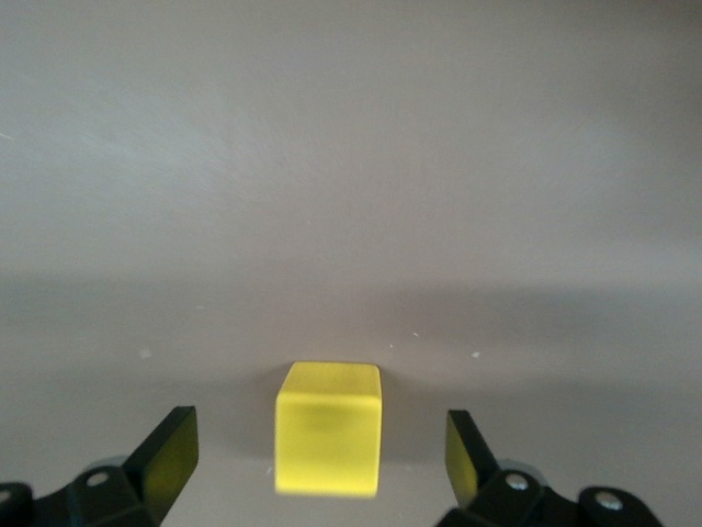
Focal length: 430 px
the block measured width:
5.0 cm
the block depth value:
19.7 cm
